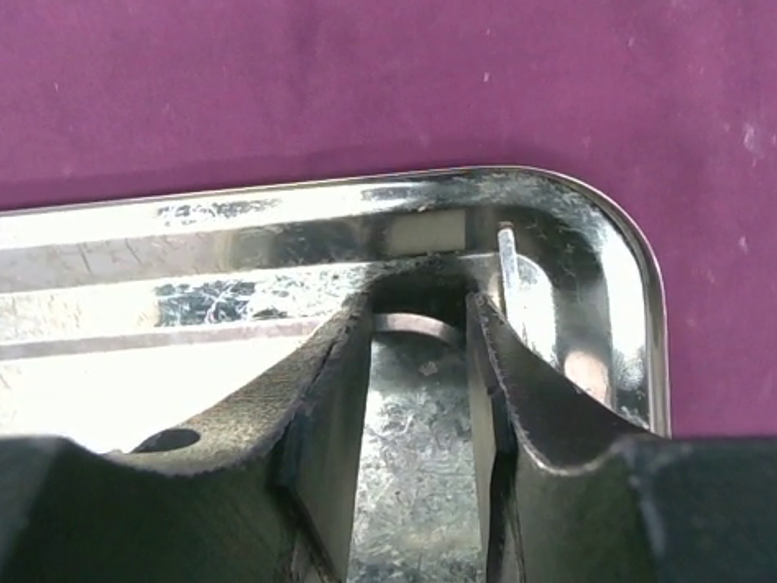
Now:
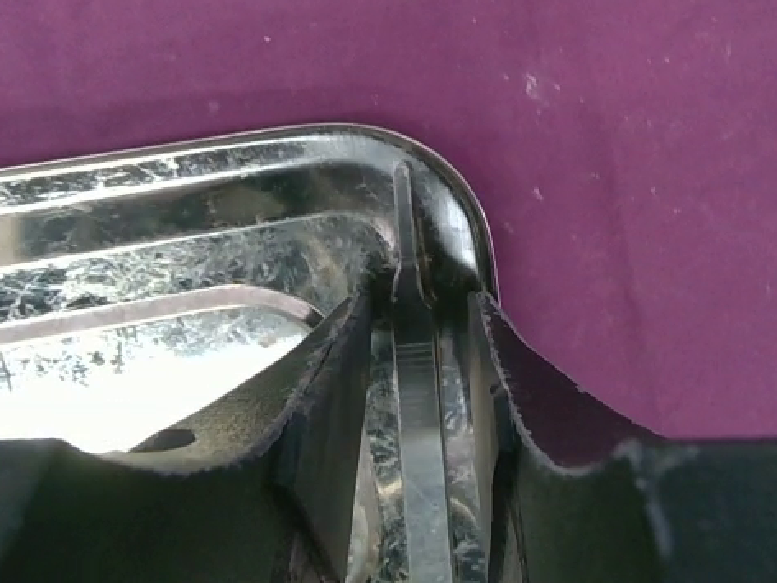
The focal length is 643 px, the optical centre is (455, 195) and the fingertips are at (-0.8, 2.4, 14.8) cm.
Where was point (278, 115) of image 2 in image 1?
[487, 153]
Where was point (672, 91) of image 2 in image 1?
out of view
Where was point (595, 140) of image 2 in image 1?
out of view
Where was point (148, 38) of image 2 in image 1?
[368, 71]
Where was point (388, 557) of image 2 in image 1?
out of view
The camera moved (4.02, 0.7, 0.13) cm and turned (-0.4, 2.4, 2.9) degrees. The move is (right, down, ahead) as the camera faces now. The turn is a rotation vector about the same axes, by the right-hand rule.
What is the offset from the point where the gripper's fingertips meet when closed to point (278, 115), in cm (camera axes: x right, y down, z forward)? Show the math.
Same point in image 1: (487, 153)
Lens distortion: small
Corrected for the turn = (487, 153) rotated by (0.4, -2.4, -2.9) degrees = (458, 148)
Parallax in x = 458 - 278 = 180 px
Pixels from centre = 458 - 455 = 3 px
Depth = (focal length * move right - pixels from centre * move ahead) / parallax = (643 * 4.02 - 3 * 0.13) / 180 = (2584.86 - 0.39) / 180 = 2584.47 / 180 = 14.4 cm
Right of the camera = (x - centre x) * depth / focal length = (278 - 455) * 14.4 / 643 = -4.0 cm
Down from the camera = (y - centre y) * depth / focal length = (115 - 195) * 14.4 / 643 = -1.8 cm
From the fingertips = (right, down, depth) - fingertips = (-4.0, -1.8, 14.4) - (-0.8, 2.4, 14.8) = (-3.2, -4.2, -0.4) cm
Is that point where the fingertips would close? no
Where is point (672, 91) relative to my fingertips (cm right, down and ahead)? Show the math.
Same point in image 1: out of view, so can't triangulate
Estimated depth ≈ 13.9 cm
Right of the camera = (x - centre x) * depth / focal length = (672 - 455) * 13.9 / 643 = 4.7 cm
Down from the camera = (y - centre y) * depth / focal length = (91 - 195) * 13.9 / 643 = -2.2 cm
From the fingertips = (right, down, depth) - fingertips = (4.7, -2.2, 13.9) - (-0.8, 2.4, 14.8) = (5.5, -4.6, -0.9) cm
Is that point where the fingertips would close? no
